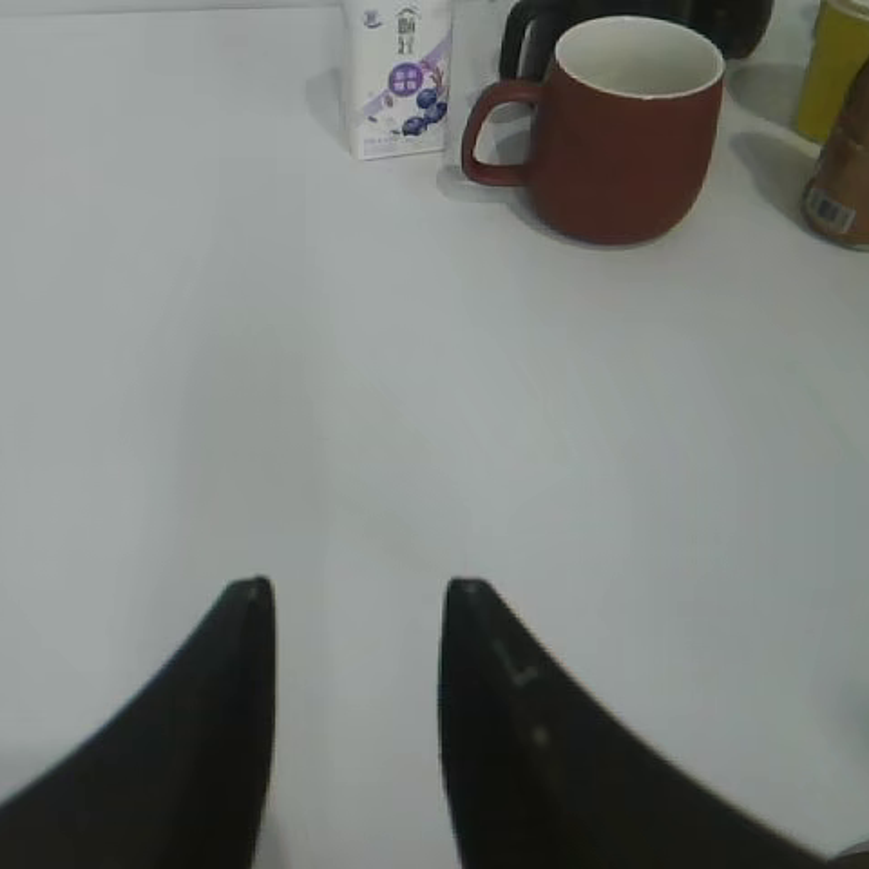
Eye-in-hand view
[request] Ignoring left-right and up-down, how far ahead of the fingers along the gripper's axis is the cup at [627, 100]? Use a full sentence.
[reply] Along the gripper's pointing direction, the cup at [627, 100] lies ahead of the fingertips by 31.2 centimeters.
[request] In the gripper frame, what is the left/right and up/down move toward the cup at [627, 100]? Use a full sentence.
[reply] The end effector points straight at the cup at [627, 100] after shifting 12.2 centimeters to the right and 5.9 centimeters up.
